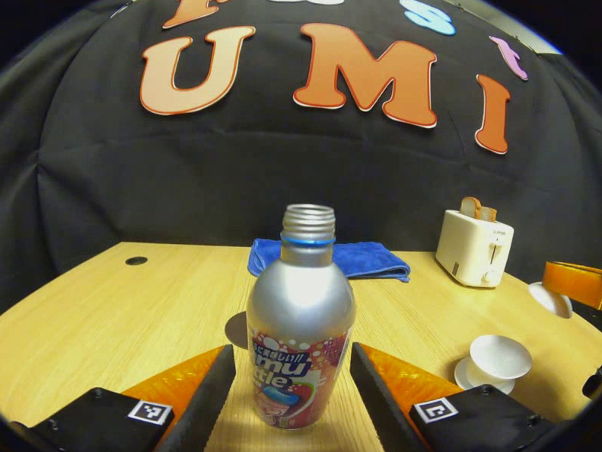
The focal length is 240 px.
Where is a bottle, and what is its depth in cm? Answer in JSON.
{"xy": [301, 310], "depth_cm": 10.5}
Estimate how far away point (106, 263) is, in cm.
43.8
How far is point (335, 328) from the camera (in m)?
0.108
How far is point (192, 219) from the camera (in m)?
0.534
